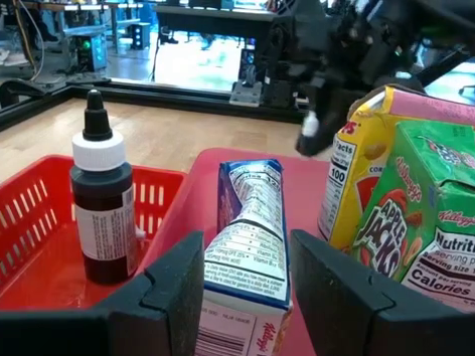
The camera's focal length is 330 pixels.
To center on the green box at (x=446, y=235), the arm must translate right.
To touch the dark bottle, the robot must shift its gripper 7.1 cm to the left, 0.2 cm up and 7.1 cm forward.
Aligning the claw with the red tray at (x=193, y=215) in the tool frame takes 2.5 cm to the left and 4.1 cm down.
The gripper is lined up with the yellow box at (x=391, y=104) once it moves 8.1 cm to the right and 3.7 cm up.
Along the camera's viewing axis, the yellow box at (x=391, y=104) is 16.6 cm out.
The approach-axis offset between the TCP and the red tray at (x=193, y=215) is 10.5 cm.
